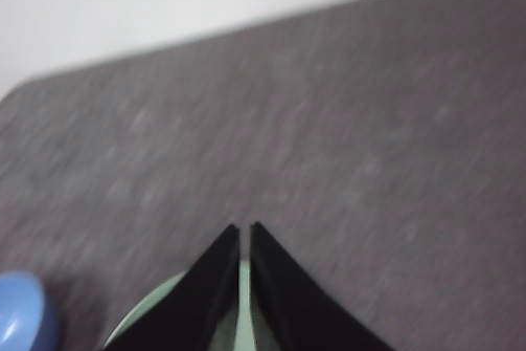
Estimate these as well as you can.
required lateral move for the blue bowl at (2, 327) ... left
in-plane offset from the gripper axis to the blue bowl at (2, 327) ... left 24 cm / down 28 cm
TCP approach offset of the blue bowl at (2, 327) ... 26 cm
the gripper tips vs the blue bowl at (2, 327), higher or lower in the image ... higher
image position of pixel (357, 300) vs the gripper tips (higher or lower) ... lower
